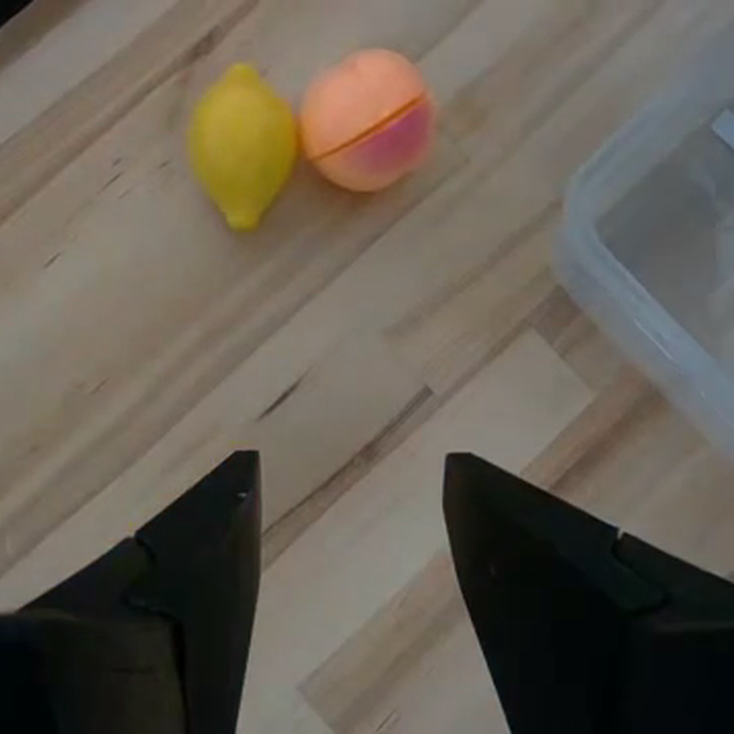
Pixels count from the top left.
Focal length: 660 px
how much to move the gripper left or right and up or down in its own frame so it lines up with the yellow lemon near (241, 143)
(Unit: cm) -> It's 3.1cm to the left and 5.2cm up in the gripper's frame.
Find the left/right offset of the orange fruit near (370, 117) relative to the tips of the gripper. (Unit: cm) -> It comes to 1.6cm to the right.
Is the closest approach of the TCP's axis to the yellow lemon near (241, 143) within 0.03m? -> no
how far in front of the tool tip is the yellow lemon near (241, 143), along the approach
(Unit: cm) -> Around 16.4cm forward.
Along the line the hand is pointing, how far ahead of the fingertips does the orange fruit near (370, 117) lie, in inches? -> Roughly 6.4in ahead of the tips.
